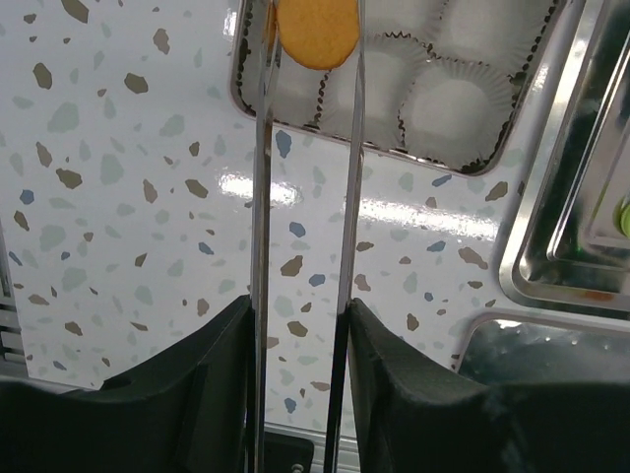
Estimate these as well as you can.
Tell me how far into the scene the tray near (551, 236) sits, measured from the camera. (in m) 0.318 m
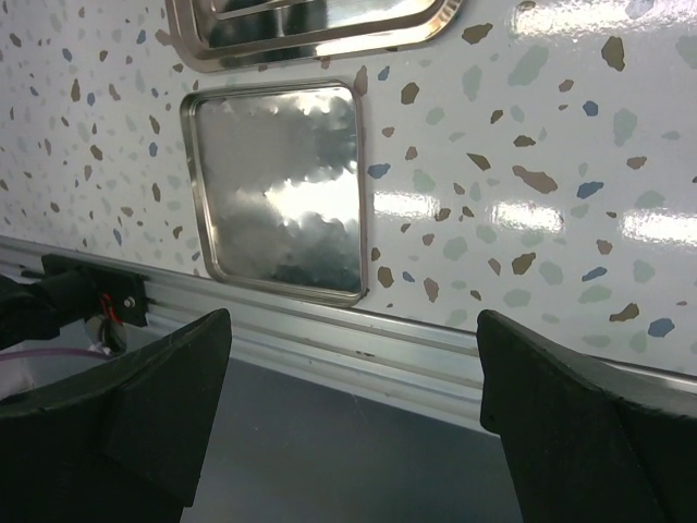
Tell me how far into the scene the spot at pixel (310, 295) sits, measured from the camera. (in m) 0.406 m
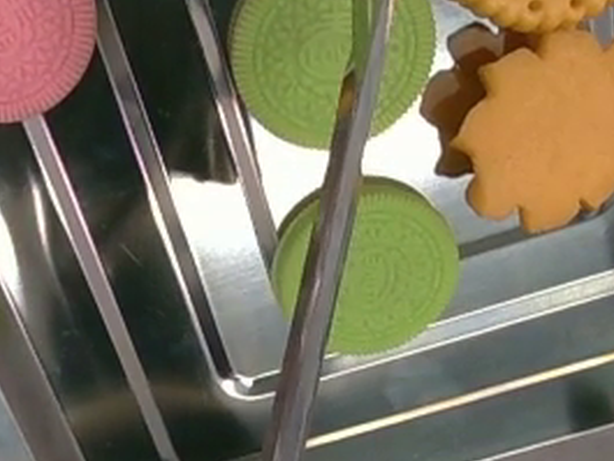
Tell me how far into the scene the pink cookie near (1, 10) sits, measured from the camera. (in m) 0.192 m
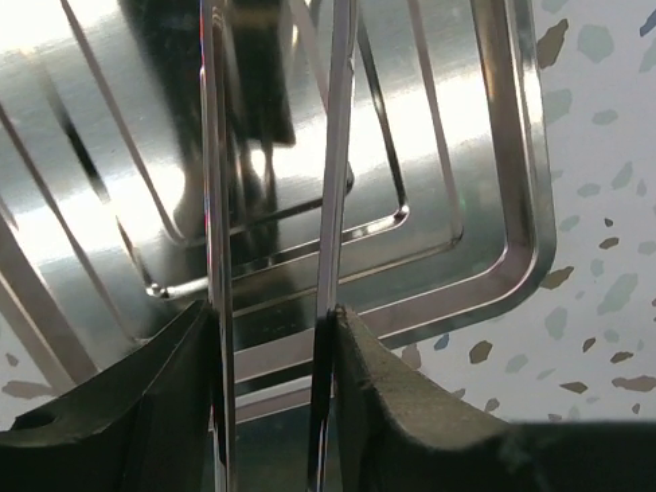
Tell me how far into the scene the ribbed tray near (495, 167) sits, measured from the camera. (in m) 0.246 m
